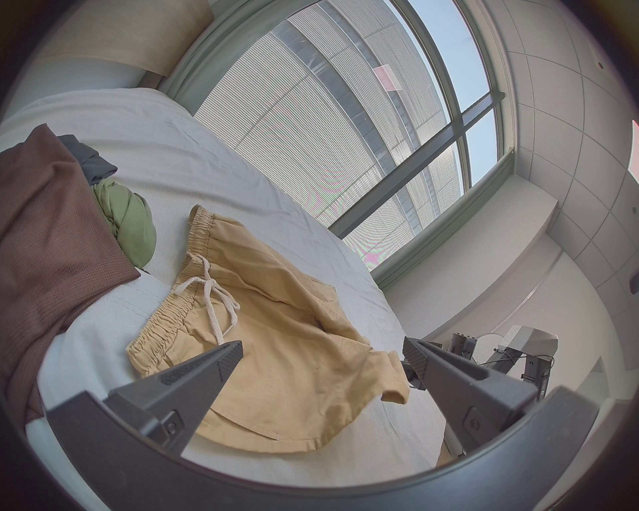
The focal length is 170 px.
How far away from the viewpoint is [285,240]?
532mm

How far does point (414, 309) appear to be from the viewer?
68.86 inches

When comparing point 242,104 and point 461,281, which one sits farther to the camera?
point 461,281

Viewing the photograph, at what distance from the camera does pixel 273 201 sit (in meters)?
0.699

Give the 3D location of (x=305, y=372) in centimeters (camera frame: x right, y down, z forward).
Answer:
(-2.1, 18.3, 23.9)

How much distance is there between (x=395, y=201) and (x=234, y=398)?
5.550 feet

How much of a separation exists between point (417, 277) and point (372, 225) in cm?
88.9

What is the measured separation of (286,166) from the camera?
3.478 ft

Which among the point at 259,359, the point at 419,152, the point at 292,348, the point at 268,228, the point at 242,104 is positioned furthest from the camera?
the point at 419,152

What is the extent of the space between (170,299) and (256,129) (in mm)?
1087

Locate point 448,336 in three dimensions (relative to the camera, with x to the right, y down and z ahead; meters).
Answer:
(1.649, 1.019, 1.747)

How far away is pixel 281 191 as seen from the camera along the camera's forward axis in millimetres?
958

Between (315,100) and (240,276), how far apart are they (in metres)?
1.150

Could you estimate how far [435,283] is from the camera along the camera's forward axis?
169.1 cm

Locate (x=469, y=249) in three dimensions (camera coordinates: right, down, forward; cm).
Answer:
(169.7, -7.5, 155.5)

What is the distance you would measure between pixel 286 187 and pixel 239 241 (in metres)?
1.033

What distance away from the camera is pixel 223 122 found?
743mm

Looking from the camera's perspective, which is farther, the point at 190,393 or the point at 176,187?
the point at 176,187

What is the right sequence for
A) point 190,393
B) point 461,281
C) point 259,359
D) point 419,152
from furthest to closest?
point 461,281, point 419,152, point 259,359, point 190,393

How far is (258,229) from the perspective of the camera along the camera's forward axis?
442mm

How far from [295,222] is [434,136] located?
4.574 ft

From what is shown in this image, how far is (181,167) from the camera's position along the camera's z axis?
311 mm
